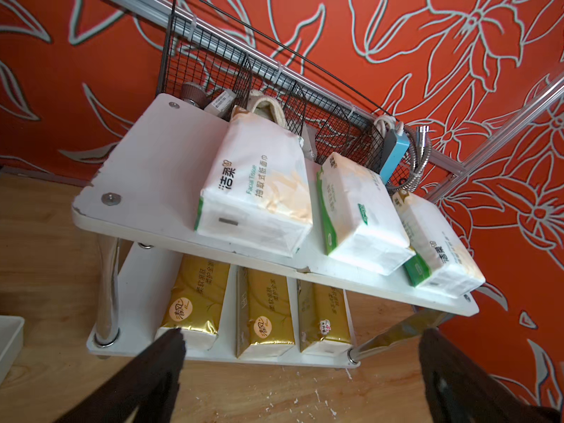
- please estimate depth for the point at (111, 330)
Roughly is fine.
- ~0.33 m
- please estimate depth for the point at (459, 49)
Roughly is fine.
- ~0.49 m
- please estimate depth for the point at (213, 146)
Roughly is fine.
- ~0.28 m
